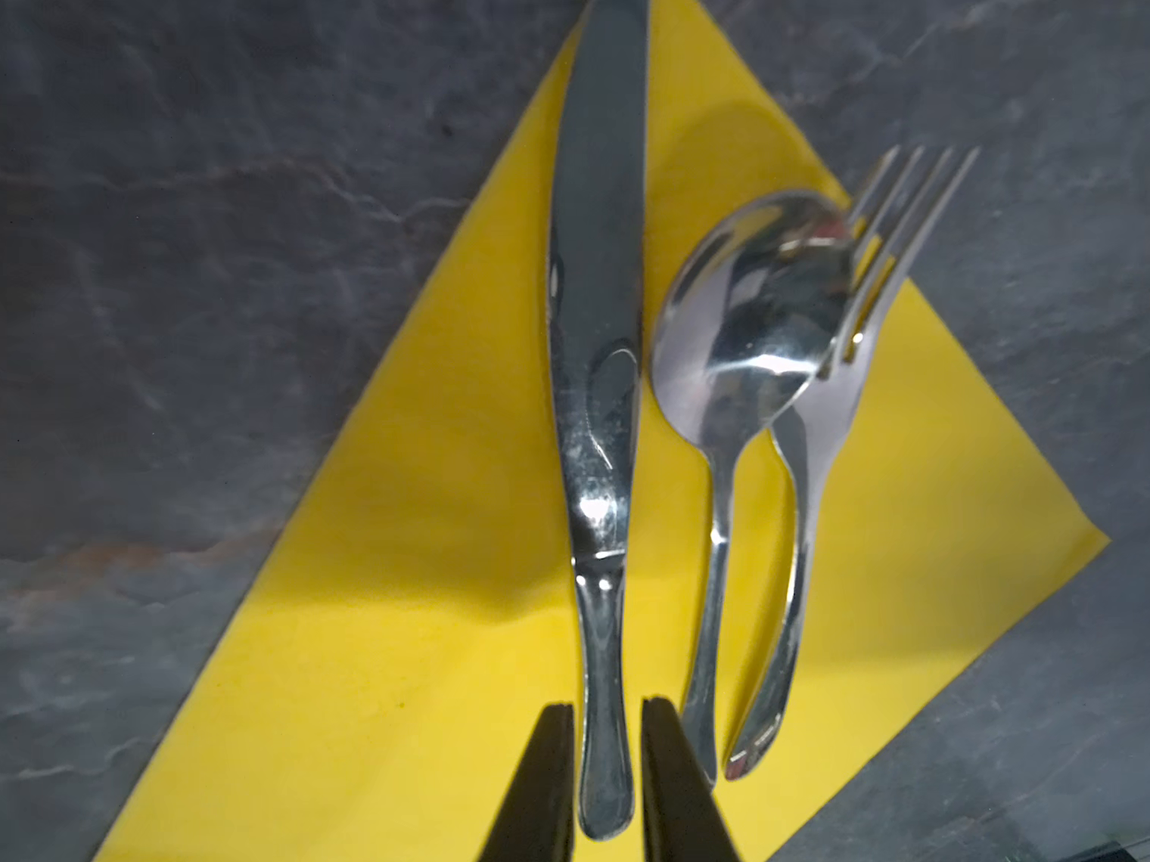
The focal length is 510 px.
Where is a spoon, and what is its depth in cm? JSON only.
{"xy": [756, 301], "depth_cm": 7.9}
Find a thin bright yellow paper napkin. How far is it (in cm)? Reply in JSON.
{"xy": [323, 786], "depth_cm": 11.8}
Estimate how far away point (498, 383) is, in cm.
8.8
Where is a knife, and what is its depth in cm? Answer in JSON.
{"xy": [595, 231], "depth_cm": 8.0}
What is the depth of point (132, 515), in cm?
8.2
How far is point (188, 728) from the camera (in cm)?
10.2
